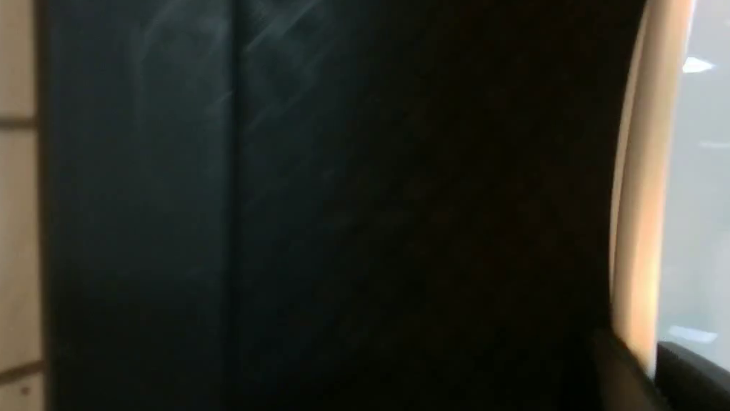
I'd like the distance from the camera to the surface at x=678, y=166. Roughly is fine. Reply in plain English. From the lens, the surface at x=678, y=166 is about 21 centimeters away.
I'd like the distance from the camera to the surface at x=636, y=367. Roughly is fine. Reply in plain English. From the lens, the surface at x=636, y=367 is about 10 centimeters away.
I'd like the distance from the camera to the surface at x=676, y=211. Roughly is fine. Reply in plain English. From the lens, the surface at x=676, y=211 is about 21 centimeters away.
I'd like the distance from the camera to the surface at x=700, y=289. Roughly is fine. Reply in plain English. From the lens, the surface at x=700, y=289 is about 22 centimeters away.
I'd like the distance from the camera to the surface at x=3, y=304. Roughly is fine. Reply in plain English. From the lens, the surface at x=3, y=304 is about 11 centimeters away.
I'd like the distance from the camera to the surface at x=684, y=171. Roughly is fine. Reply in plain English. From the lens, the surface at x=684, y=171 is about 21 centimeters away.
